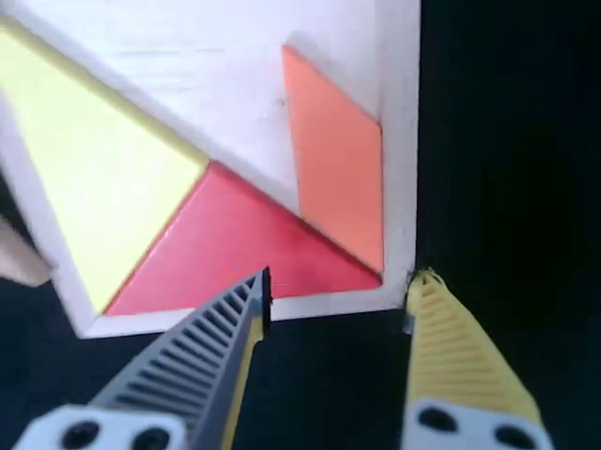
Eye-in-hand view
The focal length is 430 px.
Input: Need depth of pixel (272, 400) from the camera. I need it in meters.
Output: About 0.169 meters.
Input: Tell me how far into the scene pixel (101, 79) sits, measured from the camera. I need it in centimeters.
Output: Roughly 11.6 centimeters from the viewpoint.
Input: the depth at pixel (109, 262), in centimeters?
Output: I'd estimate 13.8 centimeters.
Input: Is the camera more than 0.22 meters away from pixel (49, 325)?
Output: no
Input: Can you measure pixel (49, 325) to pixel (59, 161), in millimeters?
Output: roughly 67 millimeters
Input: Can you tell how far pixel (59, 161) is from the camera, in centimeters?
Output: Roughly 12.4 centimeters from the viewpoint.
